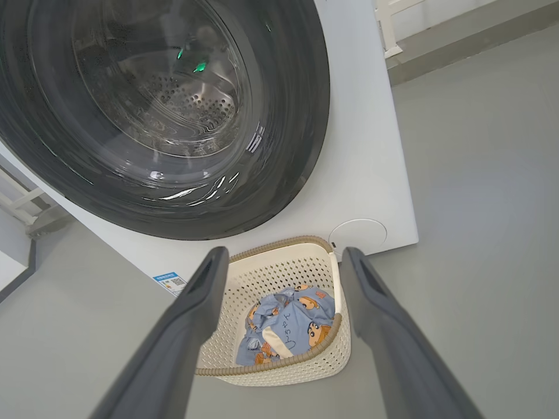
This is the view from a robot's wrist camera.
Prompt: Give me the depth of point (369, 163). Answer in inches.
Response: 16.7 inches, roughly.

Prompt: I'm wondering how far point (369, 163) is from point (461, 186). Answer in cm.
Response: My estimate is 31.8 centimetres.

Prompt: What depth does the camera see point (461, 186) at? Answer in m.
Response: The camera is 0.612 metres from point (461, 186).

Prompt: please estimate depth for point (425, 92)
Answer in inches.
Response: That's 36.6 inches.

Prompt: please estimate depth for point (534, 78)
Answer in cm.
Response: Maybe 74.9 centimetres.

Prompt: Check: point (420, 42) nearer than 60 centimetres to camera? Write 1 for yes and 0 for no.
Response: 0

